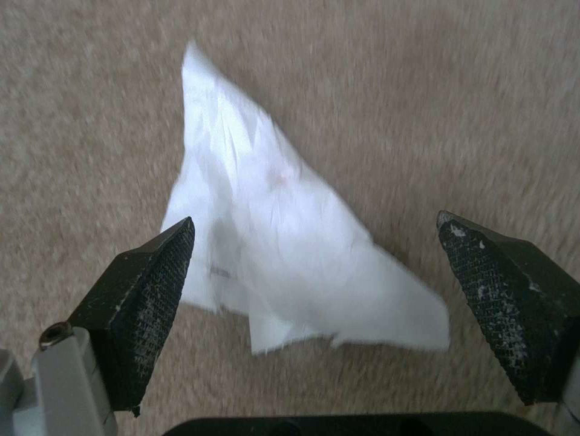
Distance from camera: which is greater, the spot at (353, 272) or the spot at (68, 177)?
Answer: The spot at (68, 177).
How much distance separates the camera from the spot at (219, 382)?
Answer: About 139 mm.
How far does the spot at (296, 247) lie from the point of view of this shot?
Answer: About 140 mm.
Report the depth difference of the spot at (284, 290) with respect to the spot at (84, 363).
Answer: About 71 mm.
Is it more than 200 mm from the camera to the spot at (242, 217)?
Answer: No.
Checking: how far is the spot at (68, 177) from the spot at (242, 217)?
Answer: About 111 mm.
